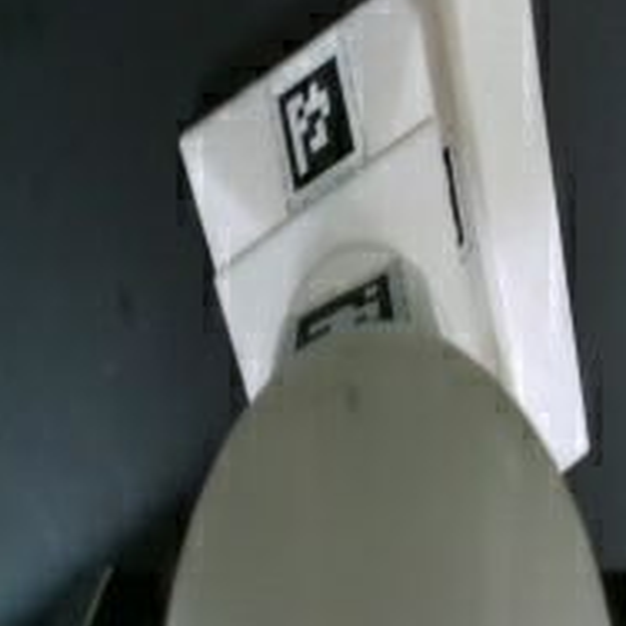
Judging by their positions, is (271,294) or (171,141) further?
(171,141)

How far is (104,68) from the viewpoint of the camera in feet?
0.589

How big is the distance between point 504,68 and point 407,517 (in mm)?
113

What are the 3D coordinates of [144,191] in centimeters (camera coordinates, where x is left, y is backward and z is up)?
(5.8, -18.7, 2.4)

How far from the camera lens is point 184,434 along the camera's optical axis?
0.205 meters

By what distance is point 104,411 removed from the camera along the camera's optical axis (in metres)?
0.202

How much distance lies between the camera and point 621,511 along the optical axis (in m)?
0.220

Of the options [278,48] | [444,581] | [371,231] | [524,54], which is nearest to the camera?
[444,581]

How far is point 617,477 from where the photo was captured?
217mm

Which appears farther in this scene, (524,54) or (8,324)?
(8,324)

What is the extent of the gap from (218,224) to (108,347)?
54 millimetres

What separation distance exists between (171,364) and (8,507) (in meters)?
0.071

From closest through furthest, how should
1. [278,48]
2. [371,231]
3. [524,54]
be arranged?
[371,231] < [524,54] < [278,48]

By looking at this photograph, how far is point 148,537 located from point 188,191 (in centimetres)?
8.1

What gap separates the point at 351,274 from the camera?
4.85 inches

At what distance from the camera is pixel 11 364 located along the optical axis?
0.647ft

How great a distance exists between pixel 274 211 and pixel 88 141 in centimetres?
6.8

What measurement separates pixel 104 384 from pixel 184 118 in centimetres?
6.4

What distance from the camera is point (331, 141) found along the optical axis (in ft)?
0.542

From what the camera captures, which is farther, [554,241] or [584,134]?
[584,134]

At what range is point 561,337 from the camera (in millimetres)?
173

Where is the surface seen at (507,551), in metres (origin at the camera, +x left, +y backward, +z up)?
(-0.024, -0.063, -0.016)

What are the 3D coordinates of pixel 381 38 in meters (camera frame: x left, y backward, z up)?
(-0.022, -0.167, 0.049)
